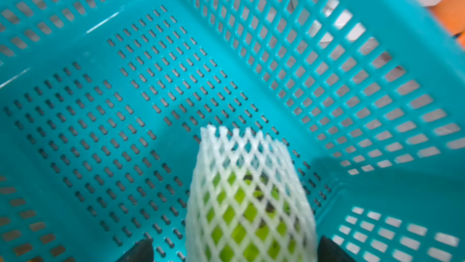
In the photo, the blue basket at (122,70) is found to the left of the gripper.
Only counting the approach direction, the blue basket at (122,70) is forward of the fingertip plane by 0.124 m.
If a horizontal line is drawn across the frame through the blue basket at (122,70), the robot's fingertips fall below it.
